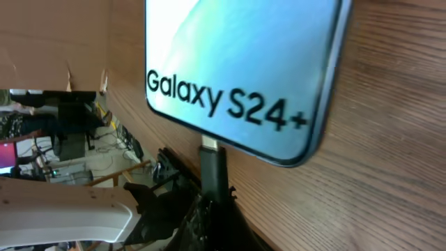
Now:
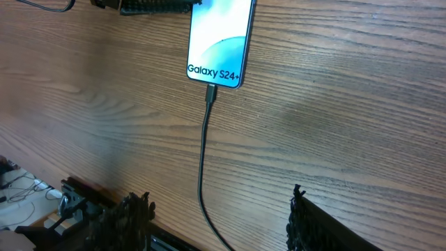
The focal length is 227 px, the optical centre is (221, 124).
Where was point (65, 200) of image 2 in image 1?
[159, 167]
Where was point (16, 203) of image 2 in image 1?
[101, 154]
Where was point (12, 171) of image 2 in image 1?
[102, 127]
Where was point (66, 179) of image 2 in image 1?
[162, 149]
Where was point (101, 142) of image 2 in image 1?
hidden
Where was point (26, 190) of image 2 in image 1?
[110, 145]
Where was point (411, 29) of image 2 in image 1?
out of view
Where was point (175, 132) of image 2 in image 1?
hidden
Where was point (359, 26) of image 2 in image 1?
out of view
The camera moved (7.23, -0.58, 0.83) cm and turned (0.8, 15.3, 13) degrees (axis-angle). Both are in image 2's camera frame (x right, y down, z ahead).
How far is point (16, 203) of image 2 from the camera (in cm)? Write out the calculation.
Same point in image 1: (101, 154)
Lens distortion: small
With the camera's turn undone = (101, 154) rotated by (-0.8, -15.3, -13) degrees = (22, 203)
Disparity in x = 22 - 16 = 6 px, too small to triangulate
Estimated depth ≈ 255.9 cm
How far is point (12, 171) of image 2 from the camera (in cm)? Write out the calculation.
Same point in image 1: (102, 127)
Lens distortion: small
With the camera's turn undone = (102, 127) rotated by (-0.8, -15.3, -13) degrees = (15, 171)
Disparity in x = 15 - 12 = 3 px, too small to triangulate
Estimated depth ≈ 245.6 cm
